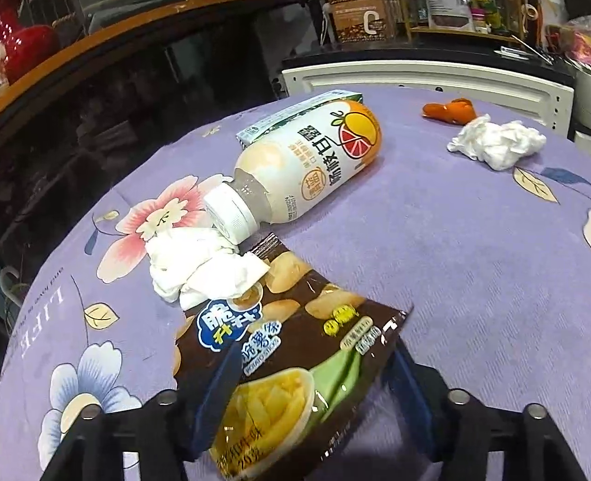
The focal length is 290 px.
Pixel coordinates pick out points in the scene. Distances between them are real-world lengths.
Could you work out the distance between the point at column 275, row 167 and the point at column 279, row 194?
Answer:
17 millimetres.
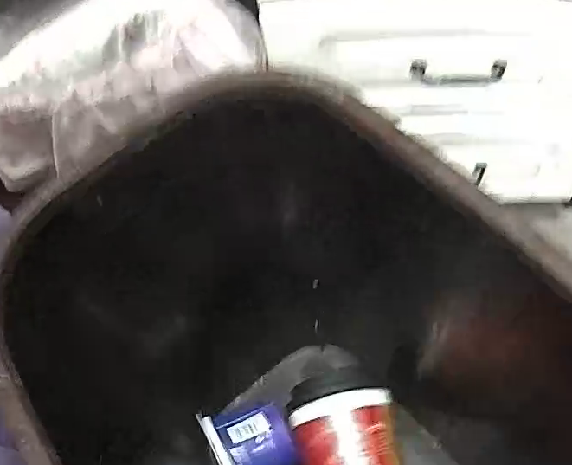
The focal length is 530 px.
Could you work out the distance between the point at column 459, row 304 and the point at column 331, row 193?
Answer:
94 millimetres.
